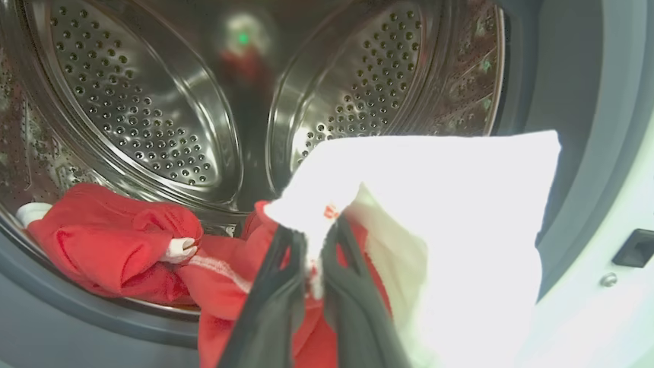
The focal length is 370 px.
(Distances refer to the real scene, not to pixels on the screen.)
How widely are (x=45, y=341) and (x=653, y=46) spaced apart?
28.9cm

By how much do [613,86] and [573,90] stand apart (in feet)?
0.050

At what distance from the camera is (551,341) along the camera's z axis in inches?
7.12

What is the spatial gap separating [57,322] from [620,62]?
0.285 m

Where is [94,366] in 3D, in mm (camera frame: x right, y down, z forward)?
(-130, 102, 203)

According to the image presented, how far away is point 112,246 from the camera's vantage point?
211mm

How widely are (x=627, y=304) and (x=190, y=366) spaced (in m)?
0.237

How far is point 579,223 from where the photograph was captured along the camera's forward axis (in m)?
0.145

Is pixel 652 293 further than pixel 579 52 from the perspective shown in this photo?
Yes

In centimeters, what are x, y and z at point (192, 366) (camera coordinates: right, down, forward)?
(-8.4, 11.4, 23.3)

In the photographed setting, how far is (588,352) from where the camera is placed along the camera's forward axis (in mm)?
189

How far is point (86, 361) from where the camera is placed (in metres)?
0.203

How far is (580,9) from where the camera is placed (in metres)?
0.110

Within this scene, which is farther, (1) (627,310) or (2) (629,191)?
(1) (627,310)

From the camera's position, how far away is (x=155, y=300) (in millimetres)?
243

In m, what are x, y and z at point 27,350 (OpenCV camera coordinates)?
(-0.154, 0.087, 0.184)

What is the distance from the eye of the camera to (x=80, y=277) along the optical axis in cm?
21.8

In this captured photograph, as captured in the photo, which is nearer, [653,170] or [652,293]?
[653,170]

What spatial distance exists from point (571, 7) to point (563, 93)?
0.108ft

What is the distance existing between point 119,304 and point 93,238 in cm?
5.3

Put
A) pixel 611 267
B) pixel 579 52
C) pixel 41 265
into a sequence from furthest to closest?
1. pixel 41 265
2. pixel 611 267
3. pixel 579 52

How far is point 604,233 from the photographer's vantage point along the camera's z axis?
144 millimetres

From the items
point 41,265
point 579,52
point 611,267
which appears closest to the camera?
point 579,52
